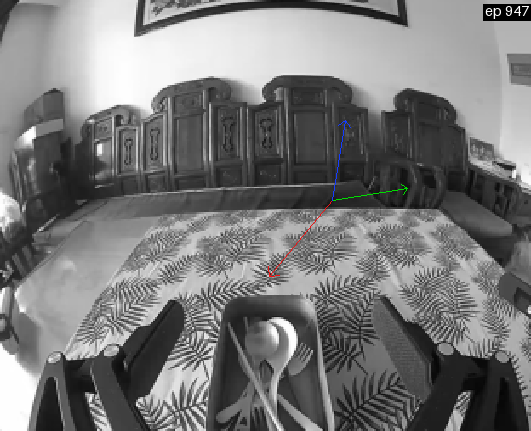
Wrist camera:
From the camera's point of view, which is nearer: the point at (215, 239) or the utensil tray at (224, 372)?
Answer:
the utensil tray at (224, 372)
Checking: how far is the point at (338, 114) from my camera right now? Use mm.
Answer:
about 1227 millimeters
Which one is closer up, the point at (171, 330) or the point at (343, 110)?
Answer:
the point at (171, 330)
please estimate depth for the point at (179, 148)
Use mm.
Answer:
about 1330 millimeters
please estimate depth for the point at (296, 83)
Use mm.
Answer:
about 1196 millimeters
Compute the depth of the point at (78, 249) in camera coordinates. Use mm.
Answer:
about 560 millimeters
